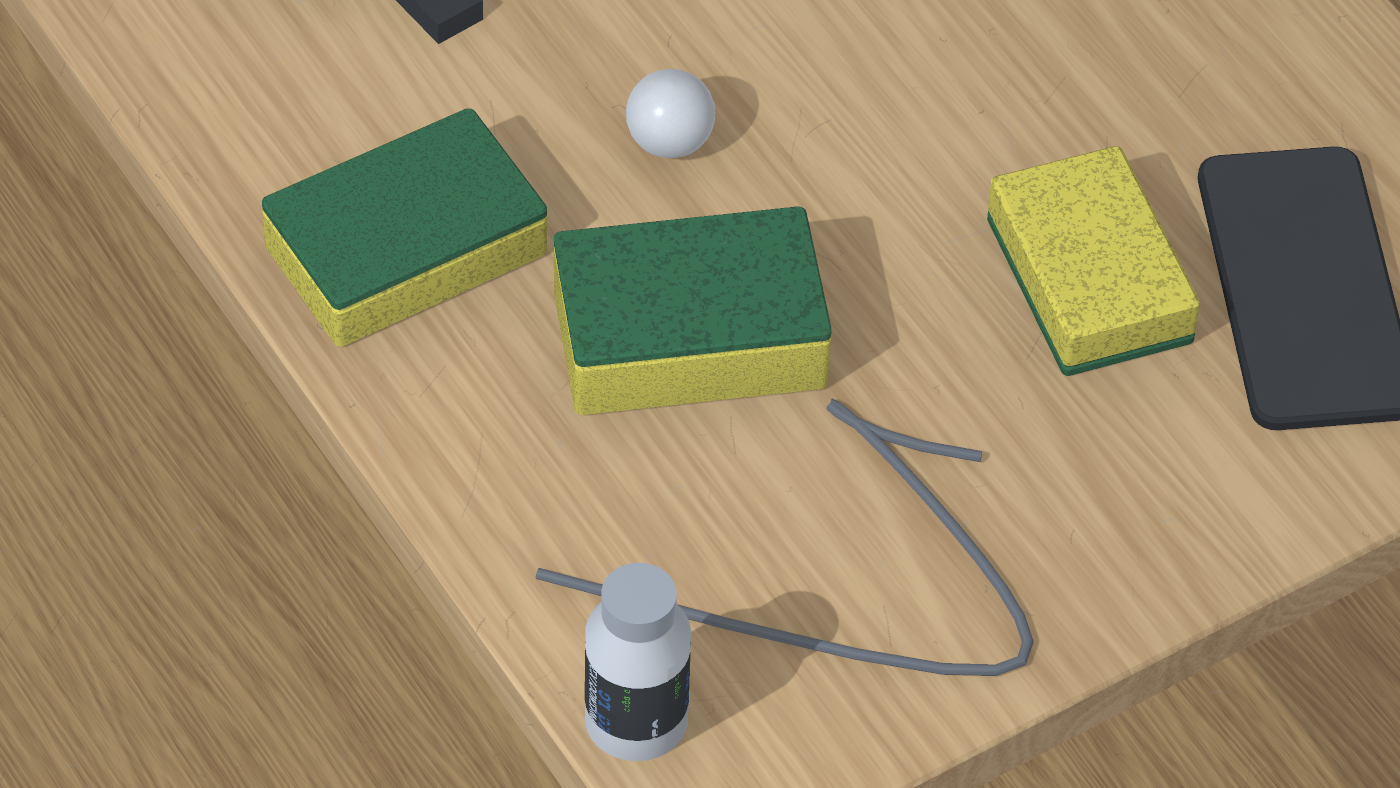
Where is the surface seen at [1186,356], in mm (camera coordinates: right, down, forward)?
(212, -16, 2244)

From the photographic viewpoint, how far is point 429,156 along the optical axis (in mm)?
2262

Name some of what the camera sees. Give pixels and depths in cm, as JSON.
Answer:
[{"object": "bottle", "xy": [637, 665], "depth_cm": 205.8}]

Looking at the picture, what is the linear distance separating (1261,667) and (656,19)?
0.92m

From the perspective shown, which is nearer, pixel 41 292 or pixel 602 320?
pixel 602 320

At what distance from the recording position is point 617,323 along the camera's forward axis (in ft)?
7.21

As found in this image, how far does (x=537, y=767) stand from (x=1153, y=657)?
3.215ft

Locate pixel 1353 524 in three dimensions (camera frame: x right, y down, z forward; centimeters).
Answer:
(27.8, 5.5, 219.0)

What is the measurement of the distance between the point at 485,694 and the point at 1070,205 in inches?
36.92

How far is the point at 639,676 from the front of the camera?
206.1 centimetres

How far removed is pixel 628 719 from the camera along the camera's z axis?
2085 mm

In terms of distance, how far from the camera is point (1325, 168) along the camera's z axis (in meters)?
2.30

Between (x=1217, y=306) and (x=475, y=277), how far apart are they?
1.069ft

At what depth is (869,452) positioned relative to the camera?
220.8 centimetres

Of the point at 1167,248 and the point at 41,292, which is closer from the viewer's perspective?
the point at 1167,248

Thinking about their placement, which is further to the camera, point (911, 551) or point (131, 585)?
point (131, 585)

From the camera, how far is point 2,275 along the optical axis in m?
3.30

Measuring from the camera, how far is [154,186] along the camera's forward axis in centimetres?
229.5
